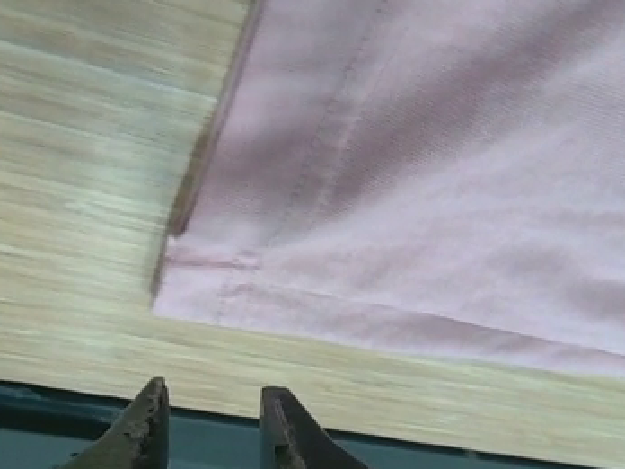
1. Need the farther of the point at (x=415, y=362) and the point at (x=115, y=257) from the camera.
The point at (x=415, y=362)
2. Out of the point at (x=555, y=8) and the point at (x=591, y=239), which one is the farther away?
The point at (x=591, y=239)
3. Tell me how far into the scene the point at (x=593, y=286) sits, measured from the camera. Use cm.
20.6 cm
4. Is the distance from the camera to the point at (x=455, y=356) smaller than the distance from the camera to the point at (x=473, y=446)? (yes/no)
Yes
